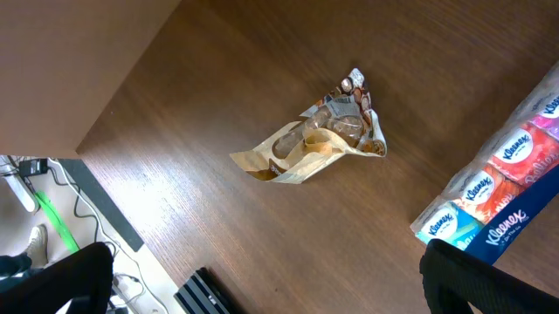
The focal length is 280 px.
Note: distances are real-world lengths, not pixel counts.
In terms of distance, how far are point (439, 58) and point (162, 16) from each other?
456 mm

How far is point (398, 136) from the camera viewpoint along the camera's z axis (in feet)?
1.238

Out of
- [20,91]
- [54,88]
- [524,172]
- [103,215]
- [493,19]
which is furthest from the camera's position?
[103,215]

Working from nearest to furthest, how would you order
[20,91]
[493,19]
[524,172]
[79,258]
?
[79,258], [524,172], [493,19], [20,91]

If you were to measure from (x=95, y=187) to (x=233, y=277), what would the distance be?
66.61 inches

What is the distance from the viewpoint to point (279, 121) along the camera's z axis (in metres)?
0.432

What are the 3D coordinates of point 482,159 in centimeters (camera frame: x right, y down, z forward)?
(22.2, 0.2, 30.7)

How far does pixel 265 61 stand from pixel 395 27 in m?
0.193

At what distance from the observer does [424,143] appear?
36.7 cm

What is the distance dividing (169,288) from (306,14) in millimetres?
1594

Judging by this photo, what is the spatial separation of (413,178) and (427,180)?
0.017m

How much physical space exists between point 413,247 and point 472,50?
26.3cm

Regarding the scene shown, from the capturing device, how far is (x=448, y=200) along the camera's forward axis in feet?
1.016

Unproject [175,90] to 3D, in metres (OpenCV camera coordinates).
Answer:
(-0.182, -0.119, 0.497)

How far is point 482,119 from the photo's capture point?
0.348 meters

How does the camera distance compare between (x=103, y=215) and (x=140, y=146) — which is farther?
(x=103, y=215)

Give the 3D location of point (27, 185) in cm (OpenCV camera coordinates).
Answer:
(-175.6, 19.3, 195.3)

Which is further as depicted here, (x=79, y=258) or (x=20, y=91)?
(x=20, y=91)

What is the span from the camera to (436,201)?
336mm

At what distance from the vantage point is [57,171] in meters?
1.870

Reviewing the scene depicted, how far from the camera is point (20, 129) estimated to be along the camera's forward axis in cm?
45.7

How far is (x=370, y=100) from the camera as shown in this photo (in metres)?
0.366

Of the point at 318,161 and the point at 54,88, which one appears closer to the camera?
the point at 318,161
